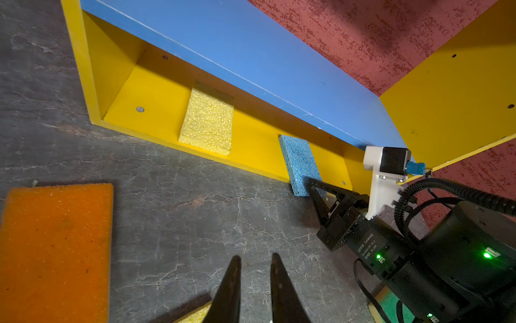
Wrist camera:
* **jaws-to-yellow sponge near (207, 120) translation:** 7.7 cm to the left / 1.1 cm up / 22.1 cm forward
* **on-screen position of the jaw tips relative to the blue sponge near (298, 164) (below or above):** below
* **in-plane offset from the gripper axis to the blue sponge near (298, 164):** 8.3 cm to the right / 7.9 cm down
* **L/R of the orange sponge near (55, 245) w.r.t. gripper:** left
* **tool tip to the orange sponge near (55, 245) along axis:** 4.1 cm
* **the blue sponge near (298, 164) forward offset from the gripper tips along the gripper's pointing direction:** 24.9 cm
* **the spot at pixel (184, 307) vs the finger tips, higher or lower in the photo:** lower
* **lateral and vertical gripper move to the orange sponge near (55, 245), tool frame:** 16.6 cm to the left / 3.8 cm down
